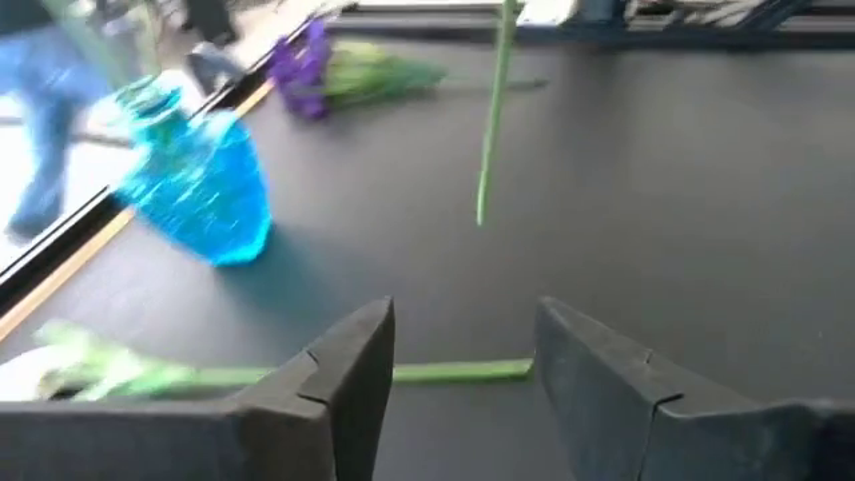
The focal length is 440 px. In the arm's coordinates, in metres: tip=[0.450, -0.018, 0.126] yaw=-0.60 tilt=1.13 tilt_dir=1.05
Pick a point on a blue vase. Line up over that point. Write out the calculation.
Blue vase: at (194, 187)
Going straight down, the gripper lands at: (496, 480)
Error right in the image ≈ -0.167 m
Error up in the image ≈ 0.149 m
Image right, in the arm's axes = (cos(yaw), sin(yaw)) = (cos(-0.60), sin(-0.60)) = (0.825, -0.565)
Image up, in the arm's axes = (-sin(yaw), cos(yaw)) = (0.565, 0.825)
Move = error right * image right + error up * image up = -0.167 * (0.825, -0.565) + 0.149 * (0.565, 0.825) = (-0.054, 0.217) m
Goal = tip + move = (0.450, -0.018) + (-0.054, 0.217) = (0.396, 0.199) m
Length of the move = sqrt((-0.054)^2 + 0.217^2) = 0.224 m
Lined up to begin with (within 0.02 m)? 0.224 >= 0.02, so no
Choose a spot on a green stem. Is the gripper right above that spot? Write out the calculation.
Green stem: at (485, 162)
Going straight down, the gripper lands at: (496, 480)
Error right in the image ≈ 0.015 m (as if seen from straight overhead; perspective puts the point's pixel left of the landing spot)
Error up in the image ≈ 0.225 m
Image right, in the arm's axes = (cos(yaw), sin(yaw)) = (cos(-0.60), sin(-0.60)) = (0.825, -0.565)
Image up, in the arm's axes = (-sin(yaw), cos(yaw)) = (0.565, 0.825)
Move = error right * image right + error up * image up = 0.015 * (0.825, -0.565) + 0.225 * (0.565, 0.825) = (0.139, 0.177) m
Goal = tip + move = (0.450, -0.018) + (0.139, 0.177) = (0.589, 0.159) m
Length of the move = sqrt(0.139^2 + 0.177^2) = 0.225 m
Lined up (within 0.02 m)? 0.225 >= 0.02, so no
